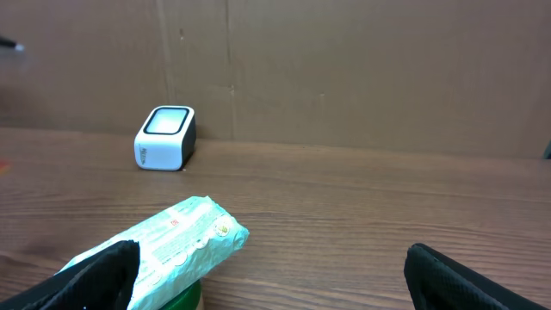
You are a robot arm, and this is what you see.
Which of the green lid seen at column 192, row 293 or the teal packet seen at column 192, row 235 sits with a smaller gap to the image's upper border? the teal packet
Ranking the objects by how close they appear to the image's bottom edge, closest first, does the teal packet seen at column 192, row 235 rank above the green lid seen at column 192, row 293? no
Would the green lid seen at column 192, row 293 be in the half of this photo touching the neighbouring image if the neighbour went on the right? no
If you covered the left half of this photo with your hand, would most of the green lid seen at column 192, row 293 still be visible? no
